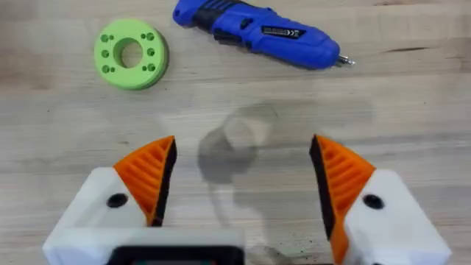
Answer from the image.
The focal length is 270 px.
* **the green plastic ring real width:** 9.1 centimetres
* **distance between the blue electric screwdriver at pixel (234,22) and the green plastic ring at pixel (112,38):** 15.7 centimetres
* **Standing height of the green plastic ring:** 2.2 centimetres
